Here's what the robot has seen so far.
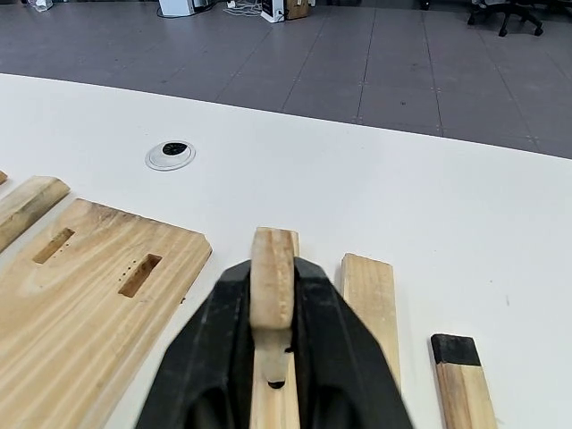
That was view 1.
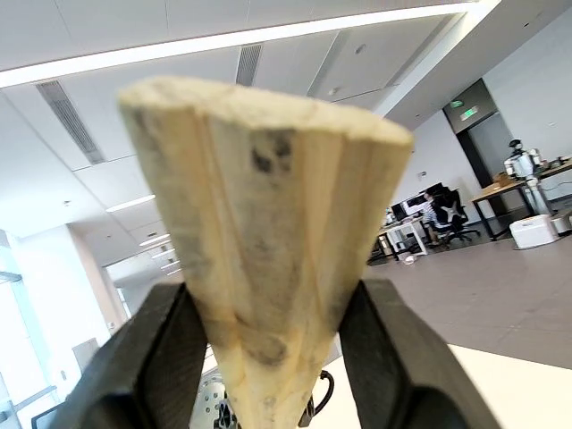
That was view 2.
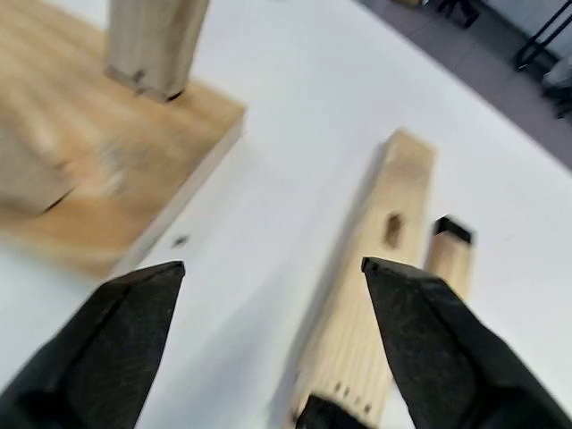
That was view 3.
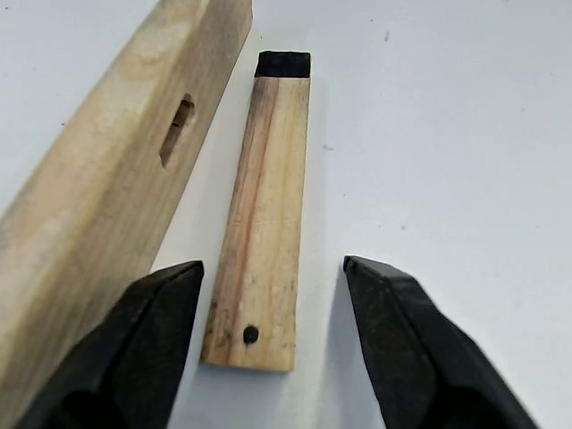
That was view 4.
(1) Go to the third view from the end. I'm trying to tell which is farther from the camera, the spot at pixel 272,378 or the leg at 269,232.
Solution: The spot at pixel 272,378
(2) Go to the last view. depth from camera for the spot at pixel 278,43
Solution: 15.6 centimetres
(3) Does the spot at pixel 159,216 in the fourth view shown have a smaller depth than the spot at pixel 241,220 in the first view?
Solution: Yes
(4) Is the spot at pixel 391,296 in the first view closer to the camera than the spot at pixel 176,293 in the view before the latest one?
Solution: No
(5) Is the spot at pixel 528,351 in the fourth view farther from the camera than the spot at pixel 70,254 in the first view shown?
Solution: No
